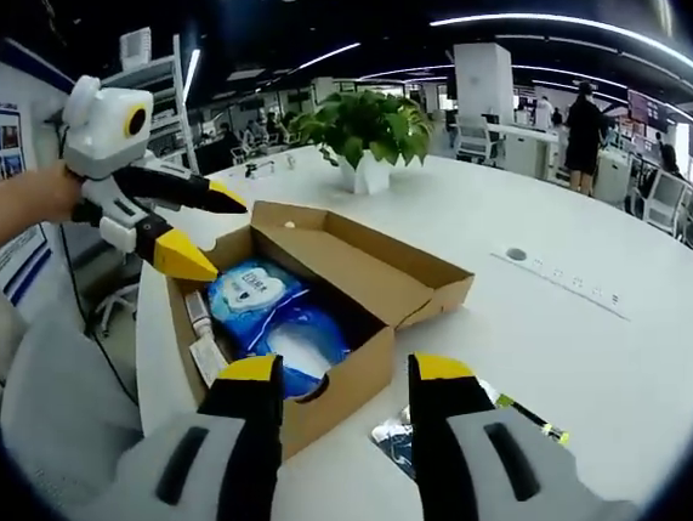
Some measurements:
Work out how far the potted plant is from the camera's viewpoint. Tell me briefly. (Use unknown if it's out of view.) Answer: 55.7 cm, roughly.
